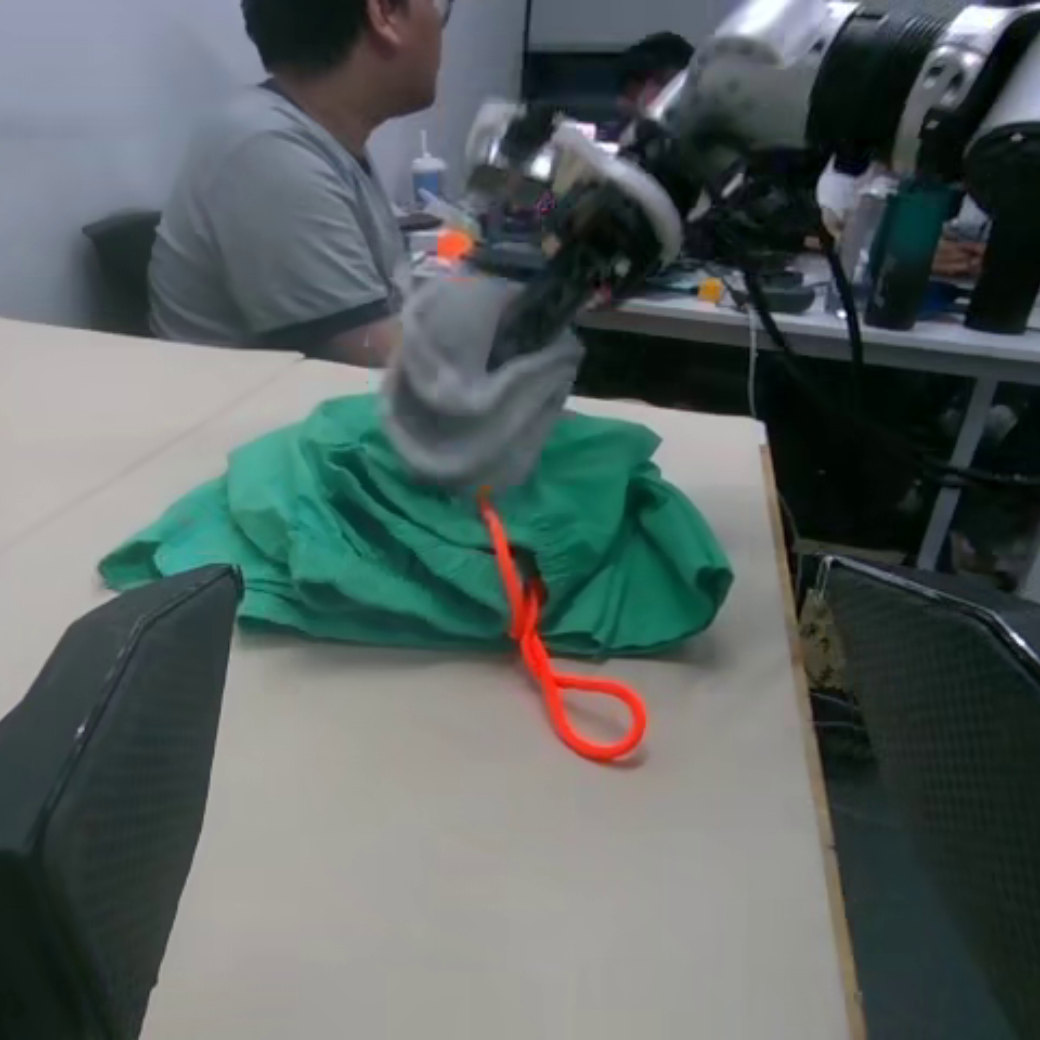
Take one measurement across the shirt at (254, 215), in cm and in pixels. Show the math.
Physical size: about 25.1 cm
Endpoints: (166, 208), (397, 228)
Apparent size = sqrt((397 - 166)^2 + (228 - 208)^2) = 232 px
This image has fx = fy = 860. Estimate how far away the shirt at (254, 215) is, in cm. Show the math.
Depth = focal length * physical size / apparent size = 860 * 25.1 / 232 = 93.0 cm
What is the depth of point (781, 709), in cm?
34.4
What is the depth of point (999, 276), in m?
1.017
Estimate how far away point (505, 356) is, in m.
0.395
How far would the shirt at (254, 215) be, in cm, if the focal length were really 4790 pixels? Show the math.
Depth = focal length * physical size / apparent size = 4790 * 25.1 / 232 = 518.2 cm
